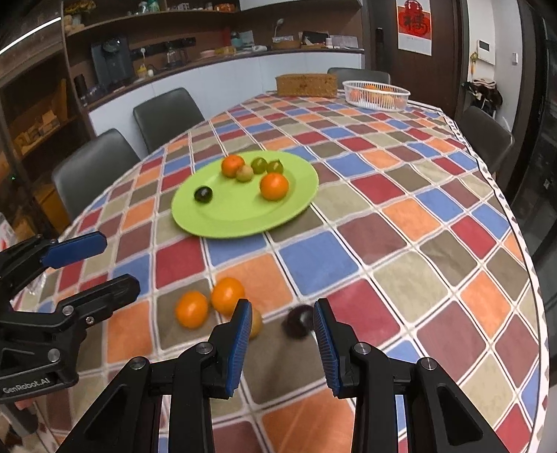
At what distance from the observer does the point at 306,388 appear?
0.483 ft

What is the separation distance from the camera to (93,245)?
0.443ft

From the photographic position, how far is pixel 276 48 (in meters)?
1.650

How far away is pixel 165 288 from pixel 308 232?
182mm

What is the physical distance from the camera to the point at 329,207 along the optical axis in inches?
11.95

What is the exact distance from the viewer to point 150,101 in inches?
35.85

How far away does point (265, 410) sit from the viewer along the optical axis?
0.136 meters

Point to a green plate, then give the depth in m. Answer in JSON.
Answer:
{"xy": [238, 218], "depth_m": 0.298}

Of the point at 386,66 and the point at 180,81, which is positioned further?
the point at 386,66

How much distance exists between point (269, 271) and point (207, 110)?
4.754 ft

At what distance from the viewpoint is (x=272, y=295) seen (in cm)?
21.6

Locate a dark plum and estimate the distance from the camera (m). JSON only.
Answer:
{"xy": [298, 321], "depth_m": 0.174}

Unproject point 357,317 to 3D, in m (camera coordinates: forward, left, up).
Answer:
(0.188, -0.071, -0.082)

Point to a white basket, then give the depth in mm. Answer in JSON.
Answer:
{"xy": [376, 95], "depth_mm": 665}

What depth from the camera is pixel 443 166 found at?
0.374 metres

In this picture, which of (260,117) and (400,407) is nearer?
(400,407)

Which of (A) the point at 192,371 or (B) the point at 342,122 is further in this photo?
(B) the point at 342,122

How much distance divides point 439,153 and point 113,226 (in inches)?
27.68

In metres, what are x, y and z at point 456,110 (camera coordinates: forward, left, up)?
(1.457, -1.642, 1.128)

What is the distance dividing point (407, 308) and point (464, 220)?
0.632 feet
